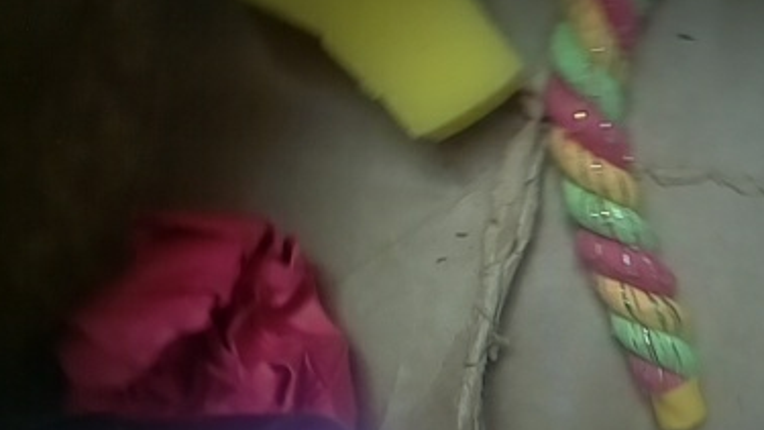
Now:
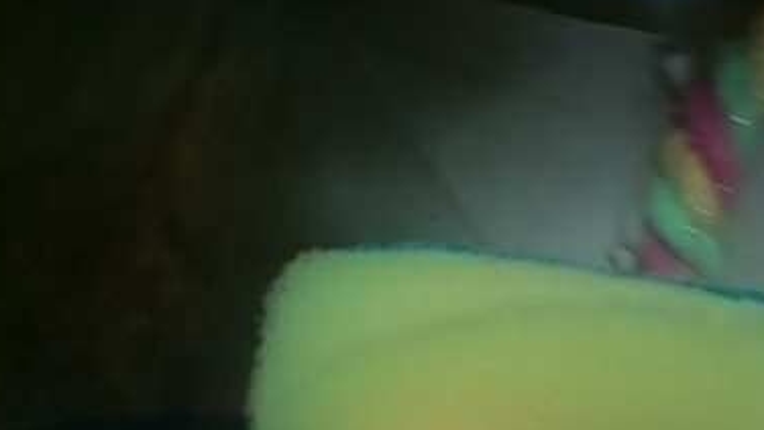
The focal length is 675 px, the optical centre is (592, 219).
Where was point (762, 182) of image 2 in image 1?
[665, 37]
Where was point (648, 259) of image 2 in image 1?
[548, 100]
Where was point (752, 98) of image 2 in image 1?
out of view
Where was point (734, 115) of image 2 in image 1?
out of view
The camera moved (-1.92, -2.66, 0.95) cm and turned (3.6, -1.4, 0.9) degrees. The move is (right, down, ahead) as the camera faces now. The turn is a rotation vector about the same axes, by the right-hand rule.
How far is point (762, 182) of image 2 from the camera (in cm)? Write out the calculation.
Same point in image 1: (665, 37)
Lens distortion: small
Corrected for the turn = (665, 37) rotated by (-3.6, 1.4, -0.9) degrees = (678, 80)
Parallax in y = 80 - 182 = -102 px
Pixels from centre = 80 - 219 = -139 px
Depth = (focal length * move down - pixels from centre * move ahead) / parallax = (675 * (-2.66) - (-139) * 0.95) / (-102) = (-1795.5 - (-132.05)) / (-102) = -1663.45 / (-102) = 16.3 cm
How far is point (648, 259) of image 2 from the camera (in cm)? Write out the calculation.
Same point in image 1: (548, 100)
Lens distortion: small
Corrected for the turn = (548, 100) rotated by (-3.6, 1.4, -0.9) degrees = (563, 144)
Parallax in y = 144 - 259 = -115 px
Pixels from centre = 144 - 219 = -75 px
Depth = (focal length * move down - pixels from centre * move ahead) / parallax = (675 * (-2.66) - (-75) * 0.95) / (-115) = (-1795.5 - (-71.25)) / (-115) = -1724.25 / (-115) = 15.0 cm
